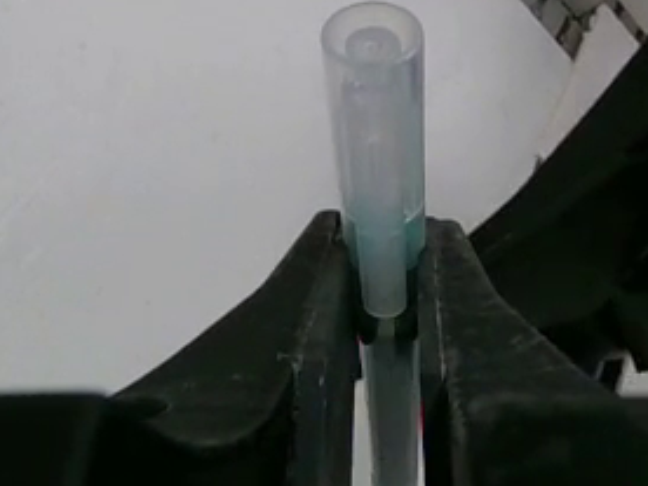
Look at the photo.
closer one? pixel [266, 334] / pixel [644, 191] -> Pixel [266, 334], it seems.
What is the distance between the camera and pixel [250, 8]? Report lengths in millimeters. -> I'd estimate 496 mm.
Can you see whether pixel [531, 10] or pixel [153, 151] is farther from the camera? -> The farther one is pixel [531, 10].
How distant is pixel [644, 191] from pixel [294, 113]? Report lengths in millimeters. -> About 335 mm apart.
Depth of pixel [632, 66] from the viewer? Report lengths in millimeters. -> Roughly 171 mm.
how far apart pixel [531, 10] and pixel [153, 151]
Report lengths in millimeters. -> Estimated: 363 mm.
How much is the distance from pixel [266, 334] to pixel [632, 66]? Report lengths in millimeters. -> Around 108 mm, point to point.
